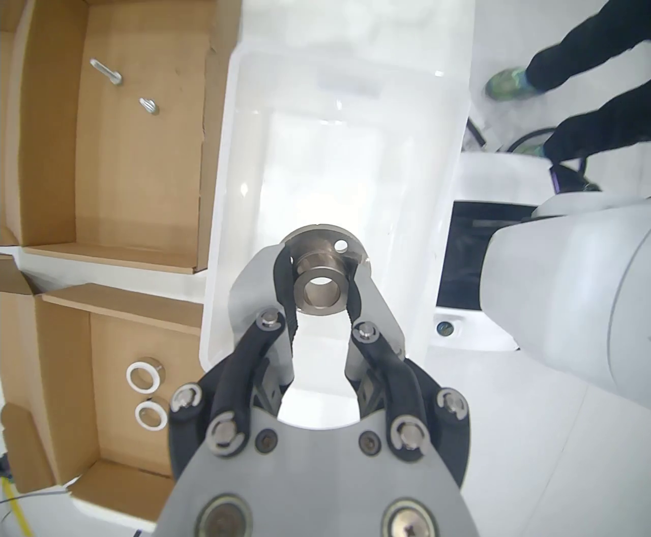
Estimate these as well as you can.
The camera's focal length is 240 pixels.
How far would I have to move to get from the point at (200, 321) to the metal flanged bushing at (321, 286) in a straight line (centimeters)? No need to be exact. Reply in plain English. Going straight from the point at (200, 321) to the metal flanged bushing at (321, 286) covers 20 centimetres.
Depth-wise, the metal flanged bushing at (321, 286) or the point at (279, 113): which comes first? Reply in plain English. Of the metal flanged bushing at (321, 286) and the point at (279, 113), nearest the camera position is the metal flanged bushing at (321, 286).
From where this photo was taken, how far away is the point at (546, 58) (centimeters)? No need to be exact. Reply in plain English. The range from the camera to the point at (546, 58) is 73 centimetres.
Can you estimate how far the point at (546, 58) is from the point at (405, 297) (centimeters)? No need to be exact. Reply in plain English. The vector from the point at (405, 297) to the point at (546, 58) has a length of 111 centimetres.
Quick one: depth of the point at (376, 382) (centimeters)? No need to be exact. Reply in plain English. Seen from the camera, the point at (376, 382) lies at a depth of 8 centimetres.
Tell me whether the point at (445, 175) is closer to the camera than the point at (405, 297). Answer yes or no. yes
